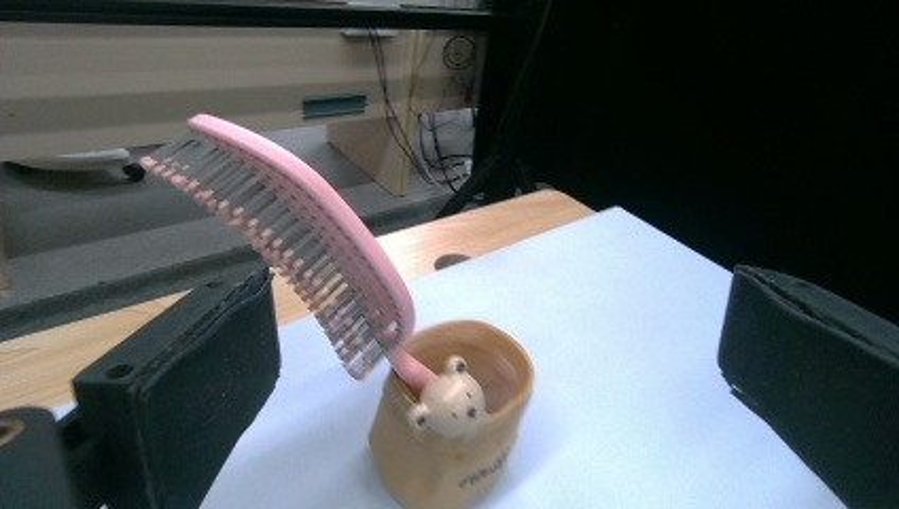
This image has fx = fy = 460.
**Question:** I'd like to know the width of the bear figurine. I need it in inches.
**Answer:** 1.1 in

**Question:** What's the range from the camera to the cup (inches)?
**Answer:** 8.8 in

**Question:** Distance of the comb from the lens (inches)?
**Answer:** 5.9 in

